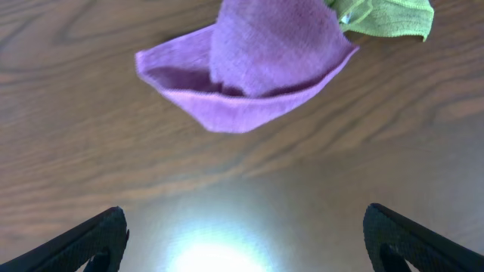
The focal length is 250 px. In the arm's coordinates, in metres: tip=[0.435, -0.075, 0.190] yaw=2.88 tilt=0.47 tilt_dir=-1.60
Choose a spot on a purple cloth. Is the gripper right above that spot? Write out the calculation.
Purple cloth: at (239, 71)
Where the gripper would land: (259, 168)
Offset right in the picture ≈ -0.019 m
Offset up in the picture ≈ 0.103 m
Picture right, in the arm's axes = (cos(yaw), sin(yaw)) = (cos(2.88), sin(2.88)) = (-0.966, 0.259)
Picture up, in the arm's axes = (-sin(yaw), cos(yaw)) = (-0.259, -0.966)
Move = offset right × picture right + offset up × picture up = -0.019 × (-0.966, 0.259) + 0.103 × (-0.259, -0.966) = (-0.008, -0.104) m
New position = tip + move = (0.435, -0.075) + (-0.008, -0.104) = (0.427, -0.179) m
Length of the move = √((-0.008)² + (-0.104)²) = 0.104 m
Lined up (within 0.02 m)? 0.104 ≥ 0.02, so no
